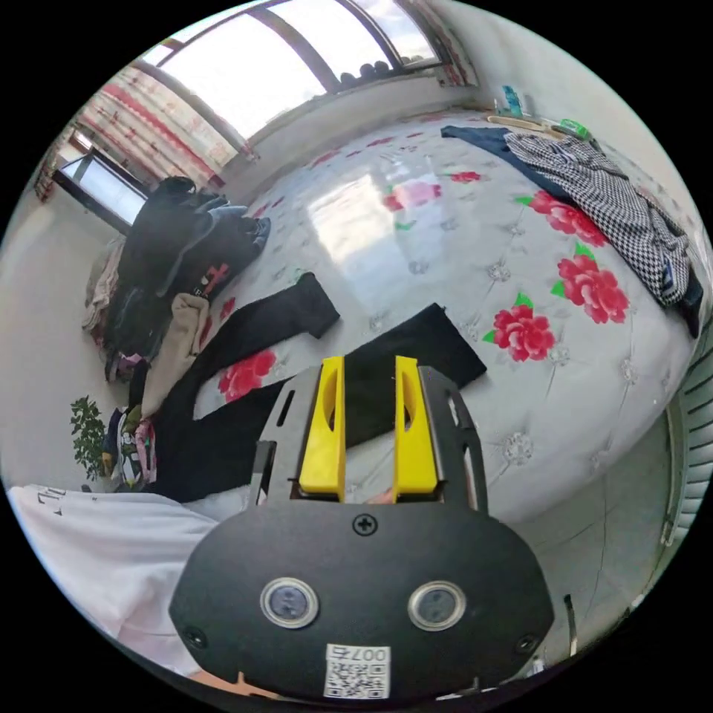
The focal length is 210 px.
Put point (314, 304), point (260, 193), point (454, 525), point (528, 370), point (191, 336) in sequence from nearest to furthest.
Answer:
point (454, 525)
point (528, 370)
point (314, 304)
point (191, 336)
point (260, 193)

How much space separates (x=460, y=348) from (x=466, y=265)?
5.39 inches

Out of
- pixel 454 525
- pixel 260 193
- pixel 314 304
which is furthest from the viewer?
pixel 260 193

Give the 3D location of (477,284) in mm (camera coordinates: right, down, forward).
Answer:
(163, -109, 246)

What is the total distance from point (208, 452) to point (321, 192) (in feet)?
2.79

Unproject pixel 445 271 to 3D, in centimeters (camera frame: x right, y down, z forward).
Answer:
(12.8, -13.5, 27.3)

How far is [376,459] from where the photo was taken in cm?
22.1

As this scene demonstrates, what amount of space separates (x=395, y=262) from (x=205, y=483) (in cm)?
55.8

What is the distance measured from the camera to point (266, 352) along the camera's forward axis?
0.37m

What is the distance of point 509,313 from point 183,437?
725 millimetres

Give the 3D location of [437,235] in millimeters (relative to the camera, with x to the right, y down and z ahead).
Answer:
(136, -219, 303)

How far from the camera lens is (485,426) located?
0.19m

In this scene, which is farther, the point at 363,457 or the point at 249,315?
the point at 249,315

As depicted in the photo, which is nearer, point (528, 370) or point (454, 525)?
point (454, 525)

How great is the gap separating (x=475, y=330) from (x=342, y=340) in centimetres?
18.2

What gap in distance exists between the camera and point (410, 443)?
0.07 metres

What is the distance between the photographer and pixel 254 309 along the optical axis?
44.1cm

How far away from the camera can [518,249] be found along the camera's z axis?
0.23 m

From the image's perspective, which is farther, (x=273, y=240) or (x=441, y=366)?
(x=273, y=240)

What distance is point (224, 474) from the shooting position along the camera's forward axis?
0.994 feet

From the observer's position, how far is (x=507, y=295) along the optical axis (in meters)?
0.22

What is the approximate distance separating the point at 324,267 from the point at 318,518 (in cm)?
42.5

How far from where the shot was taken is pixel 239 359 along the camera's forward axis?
0.41 m
